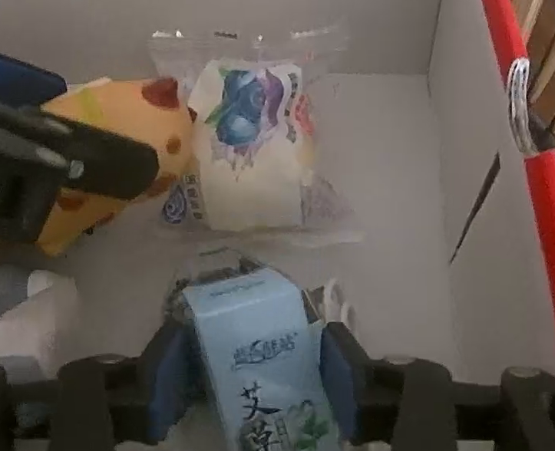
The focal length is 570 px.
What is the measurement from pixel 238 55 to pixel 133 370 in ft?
0.51

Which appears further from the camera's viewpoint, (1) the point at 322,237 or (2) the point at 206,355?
(1) the point at 322,237

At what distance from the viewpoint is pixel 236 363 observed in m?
0.12

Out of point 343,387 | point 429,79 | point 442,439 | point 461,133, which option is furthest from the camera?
point 429,79

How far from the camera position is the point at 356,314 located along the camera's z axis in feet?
0.66

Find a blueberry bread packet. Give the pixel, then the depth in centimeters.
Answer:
(252,137), 18.5 centimeters

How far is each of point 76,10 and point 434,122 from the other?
0.515 ft

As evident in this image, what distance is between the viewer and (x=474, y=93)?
0.16m

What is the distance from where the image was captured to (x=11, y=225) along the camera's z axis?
99 millimetres

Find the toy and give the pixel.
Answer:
(130, 106)

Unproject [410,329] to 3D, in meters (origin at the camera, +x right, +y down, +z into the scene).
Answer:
(0.047, 0.037, 0.197)

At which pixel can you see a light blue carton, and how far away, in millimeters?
(259, 368), 125 millimeters

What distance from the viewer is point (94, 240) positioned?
8.75 inches

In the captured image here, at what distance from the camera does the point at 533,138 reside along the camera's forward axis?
12.6 cm

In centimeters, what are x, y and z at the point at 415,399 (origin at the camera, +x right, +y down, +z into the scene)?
(2.1, 2.7, 8.3)

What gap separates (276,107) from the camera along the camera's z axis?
0.19 m

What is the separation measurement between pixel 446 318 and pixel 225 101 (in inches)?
4.25

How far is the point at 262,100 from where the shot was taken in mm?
187

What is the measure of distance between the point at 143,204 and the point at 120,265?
0.090 feet
